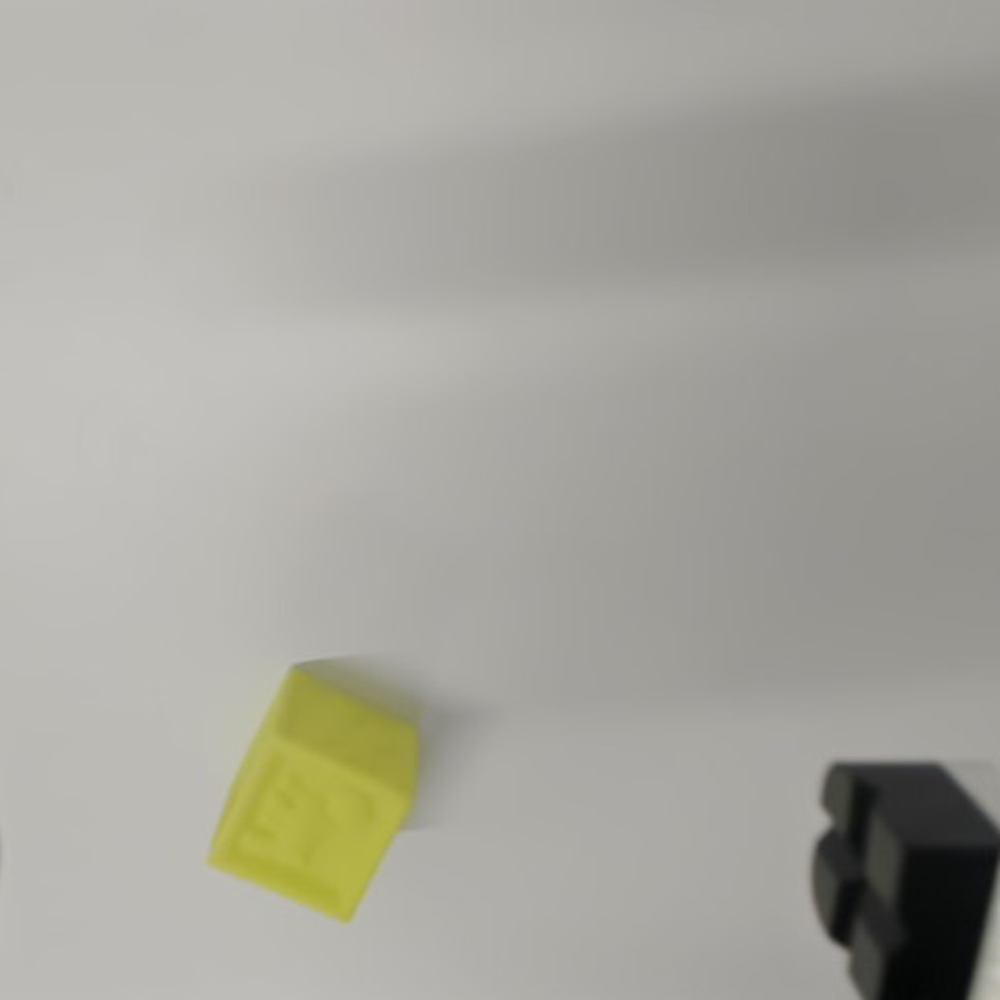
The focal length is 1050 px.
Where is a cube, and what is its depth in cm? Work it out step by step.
Pixel: (321, 796)
Edge pixels: (275, 891), (366, 703)
Size in the image = √((366 - 275)² + (891 - 703)²) = 209 px
Real size ≈ 7.2 cm
Distance = focal length × real size / size in the image = 1050 × 7.2 / 209 = 36.2 cm
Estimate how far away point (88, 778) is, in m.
0.412
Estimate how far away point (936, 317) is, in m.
0.366
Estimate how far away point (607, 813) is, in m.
0.412
